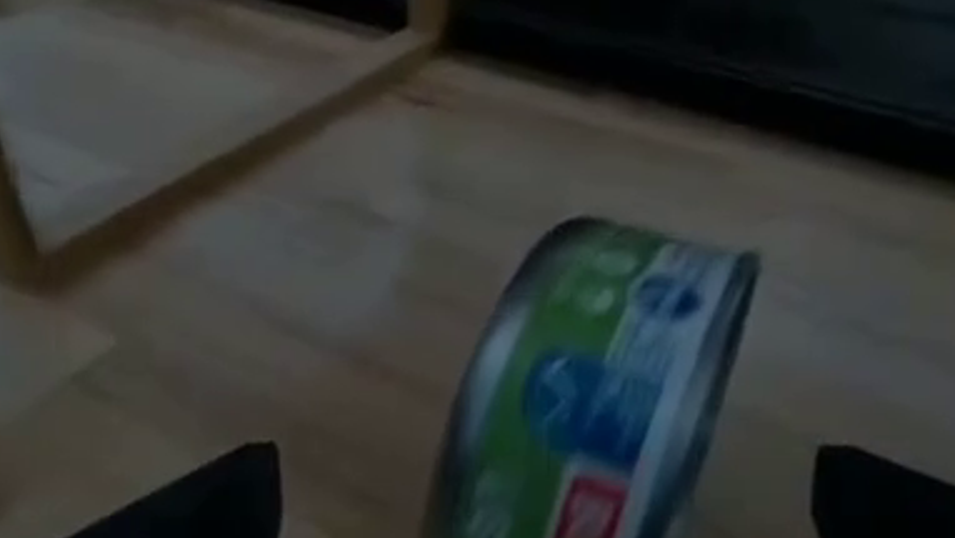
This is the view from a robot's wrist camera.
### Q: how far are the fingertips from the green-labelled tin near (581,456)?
Roughly 0.8 centimeters.

